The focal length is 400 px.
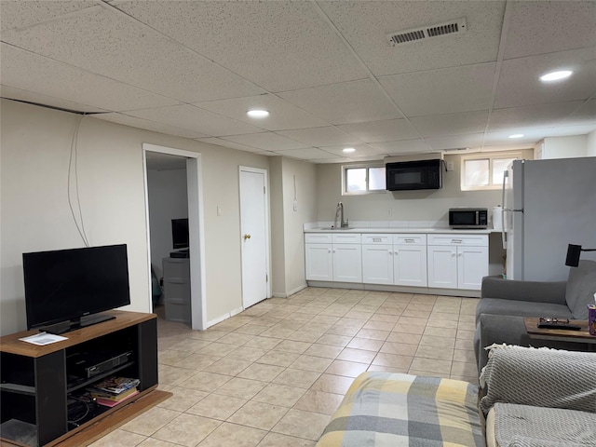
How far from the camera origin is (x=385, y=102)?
9.92 ft

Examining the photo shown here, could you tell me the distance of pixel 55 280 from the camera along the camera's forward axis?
2605mm

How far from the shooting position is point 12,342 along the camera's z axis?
7.92 ft

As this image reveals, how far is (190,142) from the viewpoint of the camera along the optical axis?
4.40 metres

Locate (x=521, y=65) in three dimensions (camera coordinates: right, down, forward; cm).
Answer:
(127, -89, 225)

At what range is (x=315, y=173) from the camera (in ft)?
24.2

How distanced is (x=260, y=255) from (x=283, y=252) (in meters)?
0.43

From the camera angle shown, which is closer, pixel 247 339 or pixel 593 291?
pixel 593 291

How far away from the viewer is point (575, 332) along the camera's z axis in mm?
2248

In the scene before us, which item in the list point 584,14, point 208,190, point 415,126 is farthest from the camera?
point 208,190

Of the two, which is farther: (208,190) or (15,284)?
(208,190)

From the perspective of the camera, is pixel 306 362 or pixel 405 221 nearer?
pixel 306 362

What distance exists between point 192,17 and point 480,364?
2.73 metres

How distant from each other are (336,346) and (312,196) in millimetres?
3687

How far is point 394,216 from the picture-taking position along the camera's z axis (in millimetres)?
6922

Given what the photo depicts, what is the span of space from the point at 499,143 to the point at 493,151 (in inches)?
32.0

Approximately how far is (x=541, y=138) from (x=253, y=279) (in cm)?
420

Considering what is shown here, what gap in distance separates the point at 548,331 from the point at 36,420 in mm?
2993

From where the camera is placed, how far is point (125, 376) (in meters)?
3.06

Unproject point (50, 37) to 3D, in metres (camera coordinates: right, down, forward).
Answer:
(-1.08, -0.81, 1.73)

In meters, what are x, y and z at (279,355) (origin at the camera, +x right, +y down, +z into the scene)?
(-0.17, 1.26, 3.81)

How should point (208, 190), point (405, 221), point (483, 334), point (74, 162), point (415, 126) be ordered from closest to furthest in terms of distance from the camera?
1. point (483, 334)
2. point (74, 162)
3. point (415, 126)
4. point (208, 190)
5. point (405, 221)

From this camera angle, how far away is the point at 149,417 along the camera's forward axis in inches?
108
